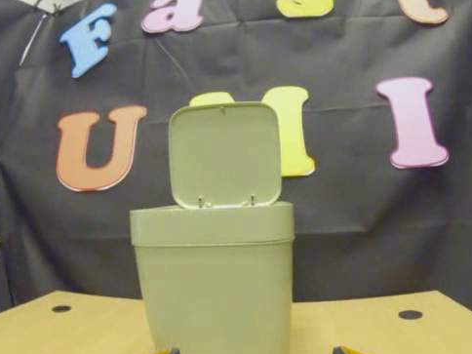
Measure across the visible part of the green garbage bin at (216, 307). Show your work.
Physical size ≈ 18.1 cm
Edges: (136, 254), (292, 245)
Size in pixels = √((292 - 136)² + (254 - 245)²) = 156 px
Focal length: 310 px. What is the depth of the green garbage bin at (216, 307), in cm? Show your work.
Distance from the camera = focal length · physical size / size in pixels = 310 · 18.1 / 156 = 36.0 cm
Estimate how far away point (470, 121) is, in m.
0.694
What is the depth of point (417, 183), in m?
0.753
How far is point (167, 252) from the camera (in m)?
0.339
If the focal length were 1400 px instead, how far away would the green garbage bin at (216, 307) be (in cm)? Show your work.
Distance from the camera = focal length · physical size / size in pixels = 1400 · 18.1 / 156 = 162.4 cm
